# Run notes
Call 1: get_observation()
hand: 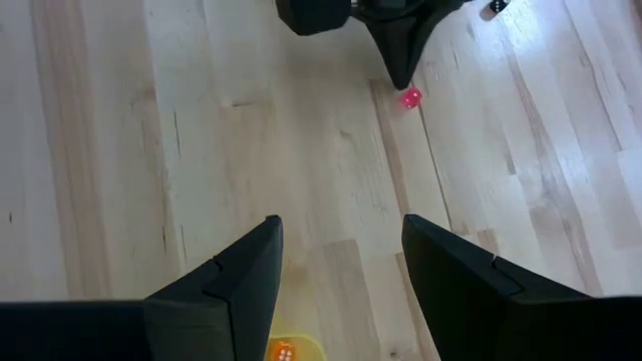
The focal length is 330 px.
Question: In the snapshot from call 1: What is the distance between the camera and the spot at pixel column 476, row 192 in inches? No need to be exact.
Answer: 12

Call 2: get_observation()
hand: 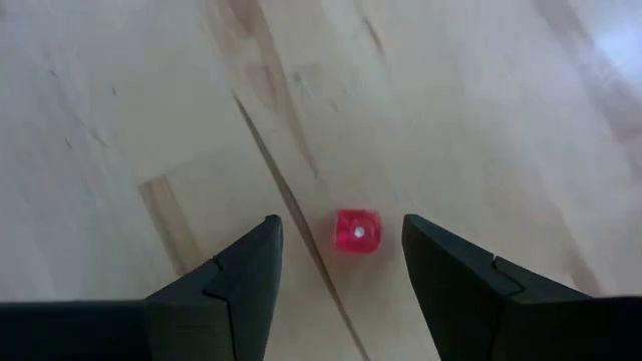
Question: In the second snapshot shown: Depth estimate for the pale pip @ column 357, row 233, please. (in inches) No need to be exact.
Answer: 4

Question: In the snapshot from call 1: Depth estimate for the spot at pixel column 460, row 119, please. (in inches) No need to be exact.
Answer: 12

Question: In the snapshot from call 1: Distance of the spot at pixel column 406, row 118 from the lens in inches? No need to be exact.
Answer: 12

